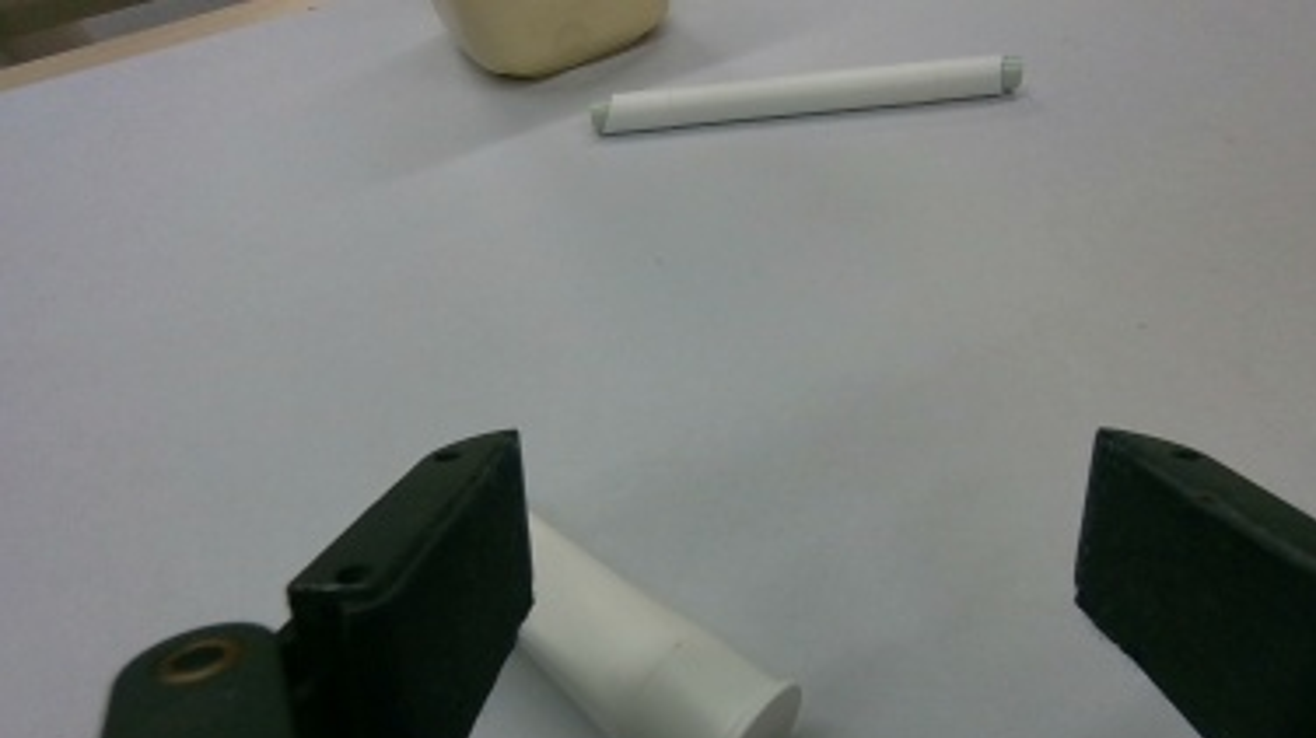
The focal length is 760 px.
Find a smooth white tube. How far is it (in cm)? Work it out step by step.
Position in the image: (992, 75)
Endpoints: (592, 116), (1021, 72)
Size in the image = √((1021 - 592)² + (116 - 72)²) = 431 px
Physical size ≈ 14.8 cm
Depth = focal length × physical size / size in the image = 760 × 14.8 / 431 = 26.1 cm
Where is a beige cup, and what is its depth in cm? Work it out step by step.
Position in the image: (526, 40)
Endpoints: (456, 38), (642, 38)
Size in the image = 642 - 456 = 186 px
Physical size ≈ 7.0 cm
Depth = focal length × physical size / size in the image = 760 × 7.0 / 186 = 28.6 cm
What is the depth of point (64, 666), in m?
0.158
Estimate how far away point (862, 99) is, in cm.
26.4
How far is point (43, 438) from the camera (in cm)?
20.0
